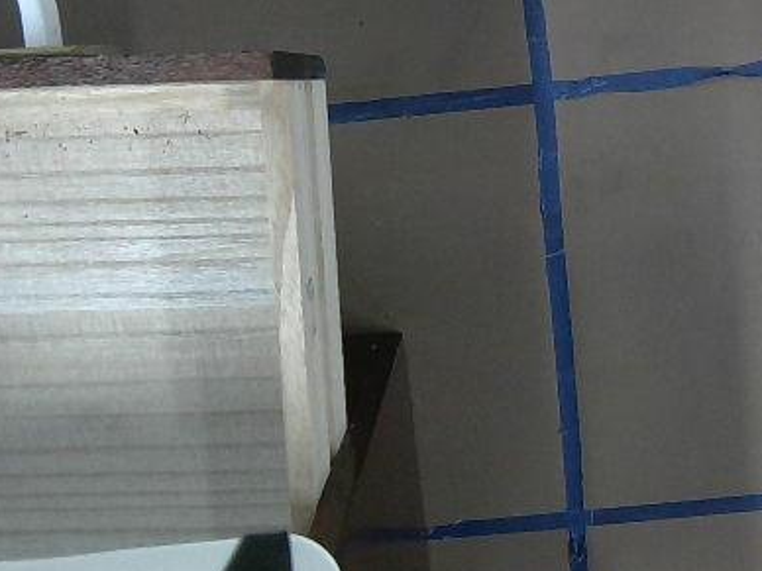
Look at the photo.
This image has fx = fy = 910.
Left or right: which lateral move takes the gripper away from the white handle? -> Right.
Determine whether a 220 mm forward translation of the gripper leaves the fingertips short of the point level with the white handle. -> No.
